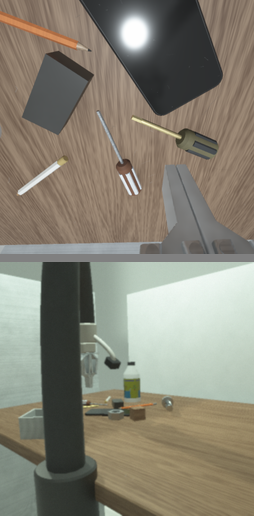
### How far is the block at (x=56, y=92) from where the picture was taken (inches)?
4.9

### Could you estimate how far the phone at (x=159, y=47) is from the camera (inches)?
4.6

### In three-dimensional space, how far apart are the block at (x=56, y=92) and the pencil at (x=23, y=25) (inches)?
2.0

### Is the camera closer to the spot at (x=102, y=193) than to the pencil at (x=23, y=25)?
no

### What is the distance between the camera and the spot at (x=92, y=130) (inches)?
6.6

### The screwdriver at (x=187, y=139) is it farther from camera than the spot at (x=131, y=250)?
no

